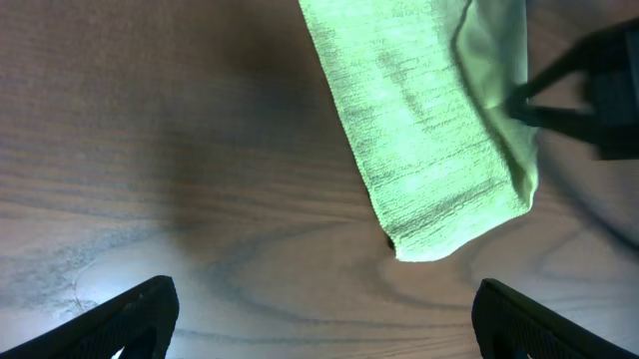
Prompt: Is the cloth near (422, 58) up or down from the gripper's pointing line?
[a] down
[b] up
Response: b

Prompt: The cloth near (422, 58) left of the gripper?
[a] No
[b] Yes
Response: a

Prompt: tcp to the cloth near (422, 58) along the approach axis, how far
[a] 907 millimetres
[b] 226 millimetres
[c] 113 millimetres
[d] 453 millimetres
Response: b

